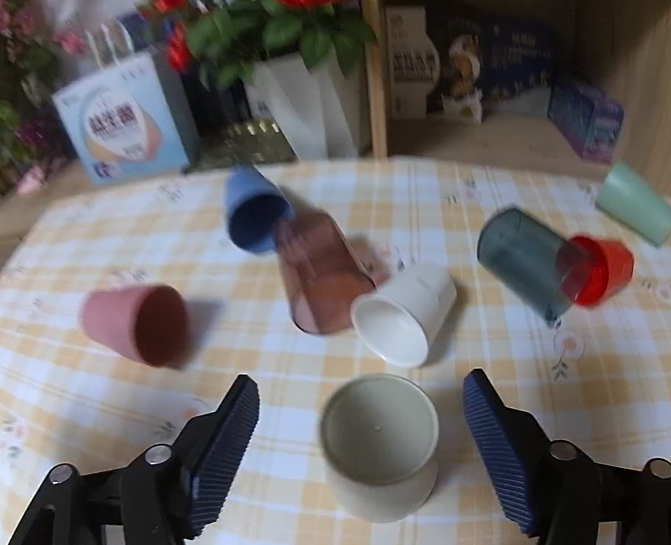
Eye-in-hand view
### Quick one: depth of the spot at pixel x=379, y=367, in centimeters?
It's roughly 28.1 cm from the lens.

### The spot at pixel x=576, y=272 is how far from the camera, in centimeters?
Looks like 25.0 cm.

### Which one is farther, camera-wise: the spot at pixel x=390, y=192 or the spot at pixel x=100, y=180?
Probably the spot at pixel x=100, y=180.

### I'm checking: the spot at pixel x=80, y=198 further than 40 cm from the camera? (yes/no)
yes

